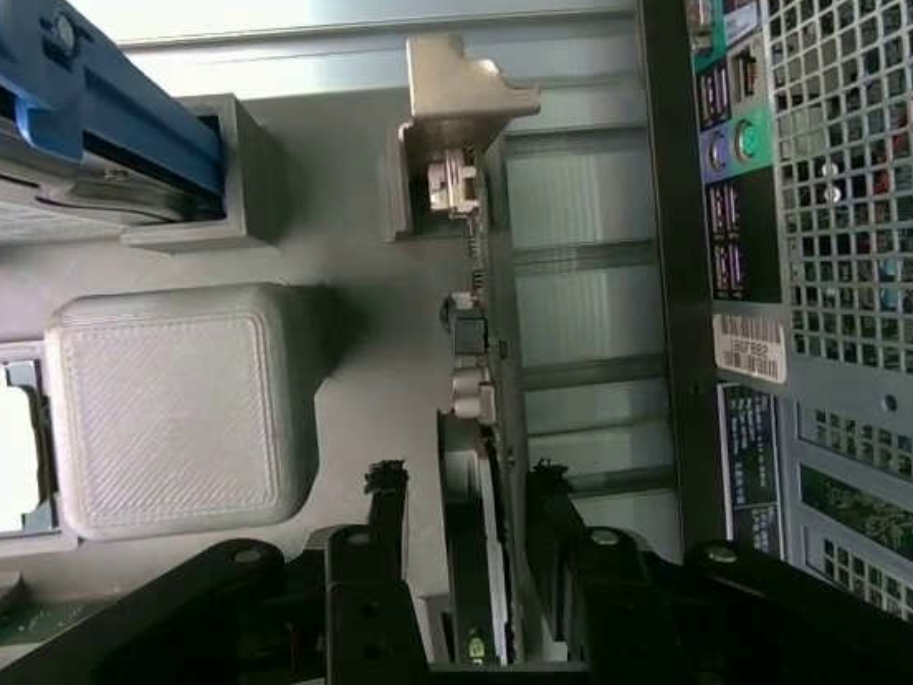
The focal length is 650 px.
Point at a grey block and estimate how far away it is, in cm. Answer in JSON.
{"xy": [179, 404], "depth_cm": 7.3}
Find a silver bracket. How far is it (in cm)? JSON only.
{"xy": [462, 98], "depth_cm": 9.6}
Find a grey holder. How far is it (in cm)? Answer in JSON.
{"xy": [401, 199], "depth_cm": 17.4}
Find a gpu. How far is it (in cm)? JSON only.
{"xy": [482, 388], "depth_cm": 14.1}
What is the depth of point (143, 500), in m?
0.074
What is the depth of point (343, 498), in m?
0.216
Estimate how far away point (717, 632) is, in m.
0.093
